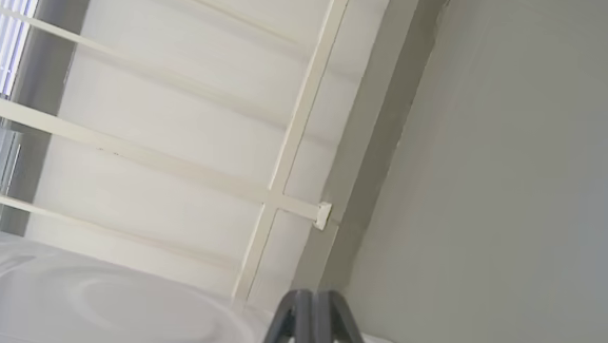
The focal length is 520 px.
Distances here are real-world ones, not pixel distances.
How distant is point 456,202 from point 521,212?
0.562 feet

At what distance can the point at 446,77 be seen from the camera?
1085mm

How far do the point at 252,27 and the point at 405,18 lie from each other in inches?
13.85

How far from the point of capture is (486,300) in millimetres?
726

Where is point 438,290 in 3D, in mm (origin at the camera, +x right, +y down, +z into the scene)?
(218, 194, 842)

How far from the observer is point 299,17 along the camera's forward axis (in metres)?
1.284

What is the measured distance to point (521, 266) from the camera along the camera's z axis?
682 millimetres

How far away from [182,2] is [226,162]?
374 mm

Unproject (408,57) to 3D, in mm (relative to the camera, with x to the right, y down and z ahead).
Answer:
(231, -253, 1200)

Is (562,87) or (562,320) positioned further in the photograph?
(562,87)

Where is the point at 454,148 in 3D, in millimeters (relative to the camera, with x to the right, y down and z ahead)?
(269, -41, 953)

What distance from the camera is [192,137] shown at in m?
1.248

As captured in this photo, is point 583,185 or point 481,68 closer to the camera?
point 583,185

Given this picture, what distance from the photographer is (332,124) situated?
1.381 metres

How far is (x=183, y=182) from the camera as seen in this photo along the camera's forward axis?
124.3cm

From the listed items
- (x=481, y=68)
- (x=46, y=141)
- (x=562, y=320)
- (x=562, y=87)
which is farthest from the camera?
(x=46, y=141)

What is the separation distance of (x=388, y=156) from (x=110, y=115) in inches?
25.36

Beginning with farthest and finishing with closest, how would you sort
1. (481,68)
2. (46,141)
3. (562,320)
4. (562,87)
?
(46,141) > (481,68) > (562,87) > (562,320)

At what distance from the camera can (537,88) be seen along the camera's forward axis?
2.541 ft

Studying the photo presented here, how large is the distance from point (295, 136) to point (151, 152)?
0.339m

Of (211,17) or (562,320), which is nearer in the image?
(562,320)

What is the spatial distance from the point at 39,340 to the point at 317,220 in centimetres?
92.5

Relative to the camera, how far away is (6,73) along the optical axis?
1164 millimetres
